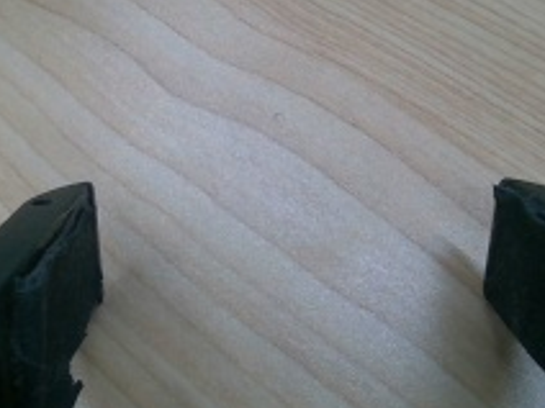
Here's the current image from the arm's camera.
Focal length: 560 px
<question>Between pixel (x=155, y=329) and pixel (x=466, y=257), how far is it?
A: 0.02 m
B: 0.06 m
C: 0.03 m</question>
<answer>B</answer>
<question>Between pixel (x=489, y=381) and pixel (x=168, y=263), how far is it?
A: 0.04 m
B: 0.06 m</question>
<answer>B</answer>
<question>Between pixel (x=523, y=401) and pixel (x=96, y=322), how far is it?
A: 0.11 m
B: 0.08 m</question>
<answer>B</answer>
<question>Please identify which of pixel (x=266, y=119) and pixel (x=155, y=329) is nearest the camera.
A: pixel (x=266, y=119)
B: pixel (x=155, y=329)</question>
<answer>B</answer>
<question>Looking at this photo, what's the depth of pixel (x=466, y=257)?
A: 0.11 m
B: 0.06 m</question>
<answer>A</answer>
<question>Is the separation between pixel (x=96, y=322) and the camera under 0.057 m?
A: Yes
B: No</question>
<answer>B</answer>
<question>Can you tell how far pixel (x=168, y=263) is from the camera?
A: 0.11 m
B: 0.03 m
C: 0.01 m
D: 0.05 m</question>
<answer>A</answer>
